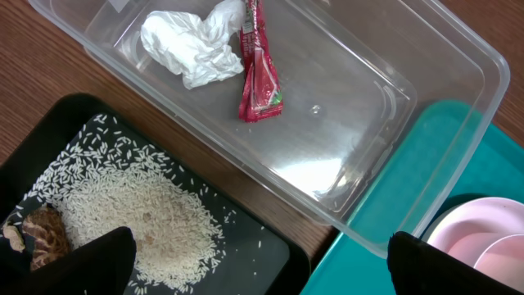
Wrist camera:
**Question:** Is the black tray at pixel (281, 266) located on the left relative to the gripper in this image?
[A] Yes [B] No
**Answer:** B

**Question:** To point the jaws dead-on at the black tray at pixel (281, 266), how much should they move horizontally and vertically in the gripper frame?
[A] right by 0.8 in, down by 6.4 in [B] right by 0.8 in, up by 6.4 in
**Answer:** A

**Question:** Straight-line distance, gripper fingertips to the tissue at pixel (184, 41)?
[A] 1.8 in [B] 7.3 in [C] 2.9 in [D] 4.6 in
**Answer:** B

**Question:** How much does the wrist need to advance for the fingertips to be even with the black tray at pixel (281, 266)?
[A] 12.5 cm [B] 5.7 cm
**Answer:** A

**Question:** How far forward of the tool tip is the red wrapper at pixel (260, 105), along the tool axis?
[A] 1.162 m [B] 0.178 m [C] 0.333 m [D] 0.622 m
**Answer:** B

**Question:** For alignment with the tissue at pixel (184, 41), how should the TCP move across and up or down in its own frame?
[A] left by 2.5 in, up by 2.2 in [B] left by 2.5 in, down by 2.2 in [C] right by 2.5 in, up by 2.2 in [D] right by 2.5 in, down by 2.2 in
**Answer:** A

